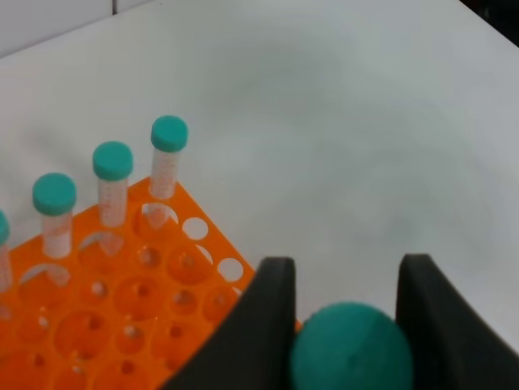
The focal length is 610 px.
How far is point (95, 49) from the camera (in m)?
0.465
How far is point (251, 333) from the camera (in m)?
0.091
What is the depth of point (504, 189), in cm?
48.2
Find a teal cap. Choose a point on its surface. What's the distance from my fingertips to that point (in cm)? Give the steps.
Where the fingertips would meet: pixel (346, 298), depth ≈ 12.4 cm
Teal cap: pixel (352, 359), depth ≈ 9.3 cm
Forward = object depth − fingertip depth = 9.3 − 12.4 = -3.1 cm
Right of the fingertips ≈ 0.0 cm
Down from the fingertips ≈ 0.1 cm
Straight-line distance = √(forward² + right² + down²) = √((-3.1)² + 0.0² + 0.1²) = 3.1 cm
